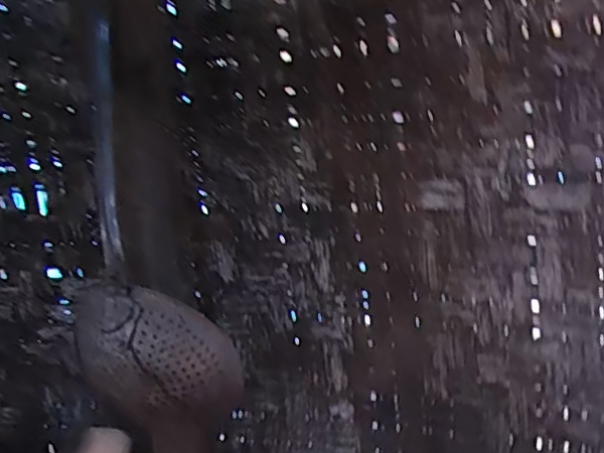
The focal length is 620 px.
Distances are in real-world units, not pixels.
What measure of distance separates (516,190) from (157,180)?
374 millimetres

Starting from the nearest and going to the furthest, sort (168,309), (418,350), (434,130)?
(168,309) < (434,130) < (418,350)

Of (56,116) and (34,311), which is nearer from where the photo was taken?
(56,116)

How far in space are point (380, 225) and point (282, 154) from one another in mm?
140

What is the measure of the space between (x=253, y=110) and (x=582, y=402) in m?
0.494

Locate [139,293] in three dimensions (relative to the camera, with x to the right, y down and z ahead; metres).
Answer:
(-0.154, 0.063, 0.583)

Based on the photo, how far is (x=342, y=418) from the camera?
2.601ft

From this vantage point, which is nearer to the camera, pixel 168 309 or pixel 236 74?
pixel 168 309

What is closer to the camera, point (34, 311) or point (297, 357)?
point (297, 357)

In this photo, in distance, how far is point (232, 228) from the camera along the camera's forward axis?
2.464ft

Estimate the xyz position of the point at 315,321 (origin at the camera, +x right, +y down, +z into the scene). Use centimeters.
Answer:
(1.7, 11.8, 76.3)

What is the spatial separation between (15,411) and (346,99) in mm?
685

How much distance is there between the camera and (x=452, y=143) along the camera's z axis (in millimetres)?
659

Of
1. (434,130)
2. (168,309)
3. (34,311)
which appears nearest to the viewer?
(168,309)

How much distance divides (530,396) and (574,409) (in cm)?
4.7

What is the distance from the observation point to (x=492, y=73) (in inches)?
25.06

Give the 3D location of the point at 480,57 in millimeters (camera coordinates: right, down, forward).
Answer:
(186, -175, 638)

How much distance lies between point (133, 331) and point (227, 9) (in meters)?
0.371

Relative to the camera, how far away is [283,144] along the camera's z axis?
0.712m

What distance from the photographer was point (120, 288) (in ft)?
1.963

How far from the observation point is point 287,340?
78.1 centimetres

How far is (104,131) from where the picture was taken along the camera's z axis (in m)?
0.568

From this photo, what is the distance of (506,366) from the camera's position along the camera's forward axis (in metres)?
0.700
